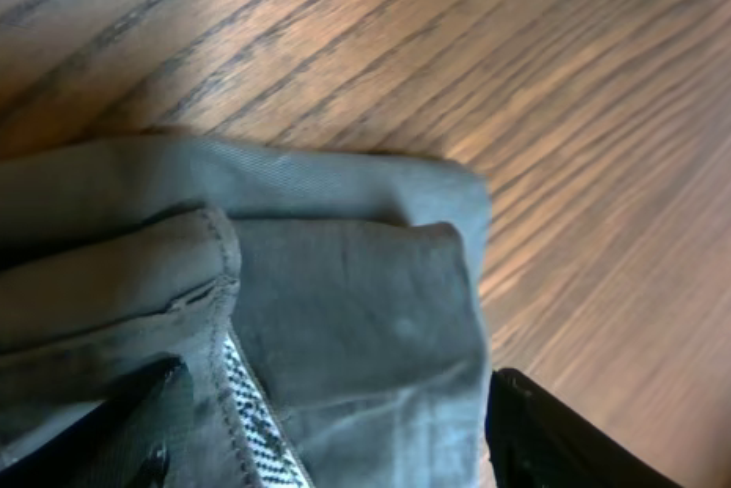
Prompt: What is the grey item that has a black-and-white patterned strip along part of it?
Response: It is a piece of fabric with stitched seams, possibly a garment.

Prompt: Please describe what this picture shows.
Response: The picture shows a close view of folded grey fabric with a black-and-white patterned strip on a brown wooden surface, with the dark fingers of a gripper at the lower edge.

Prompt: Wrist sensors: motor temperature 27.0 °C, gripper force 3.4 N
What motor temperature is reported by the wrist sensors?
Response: 27.0 °C

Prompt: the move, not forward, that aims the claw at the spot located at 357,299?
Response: 0.4 cm right; 0.2 cm up

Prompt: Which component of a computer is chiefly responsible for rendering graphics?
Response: The graphics processing unit (GPU)

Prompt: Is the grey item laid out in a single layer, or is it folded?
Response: It is folded, with several layers overlapping.

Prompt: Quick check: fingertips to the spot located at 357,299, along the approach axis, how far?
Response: 2.4 cm

